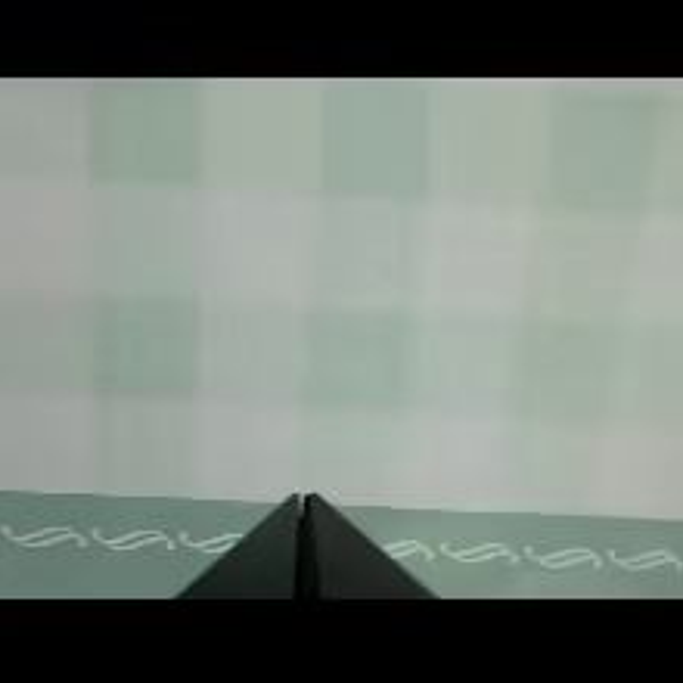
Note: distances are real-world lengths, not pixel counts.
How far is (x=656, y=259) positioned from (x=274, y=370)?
15.3 cm

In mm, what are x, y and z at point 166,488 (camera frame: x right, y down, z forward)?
(-73, 62, 291)

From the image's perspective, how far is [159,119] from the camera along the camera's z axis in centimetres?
25.8

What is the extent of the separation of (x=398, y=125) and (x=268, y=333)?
0.298 ft

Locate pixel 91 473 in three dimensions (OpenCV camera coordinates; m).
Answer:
(-0.103, 0.055, 0.287)

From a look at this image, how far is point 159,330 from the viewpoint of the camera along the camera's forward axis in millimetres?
274

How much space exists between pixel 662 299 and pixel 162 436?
20.6 cm

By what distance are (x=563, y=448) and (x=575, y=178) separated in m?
0.110

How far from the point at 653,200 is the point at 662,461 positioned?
0.361 ft

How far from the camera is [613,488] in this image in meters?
0.311

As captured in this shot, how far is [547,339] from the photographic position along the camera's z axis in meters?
0.290

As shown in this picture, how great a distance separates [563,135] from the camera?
26.8 centimetres

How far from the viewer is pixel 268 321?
0.278 metres

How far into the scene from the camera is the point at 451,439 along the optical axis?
297 millimetres

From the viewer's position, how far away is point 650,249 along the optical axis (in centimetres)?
28.3

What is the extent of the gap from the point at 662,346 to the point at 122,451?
22.3 centimetres

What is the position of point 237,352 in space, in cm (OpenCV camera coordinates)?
(-4.1, 0.4, 27.9)

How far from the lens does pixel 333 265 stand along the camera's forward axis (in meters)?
0.275
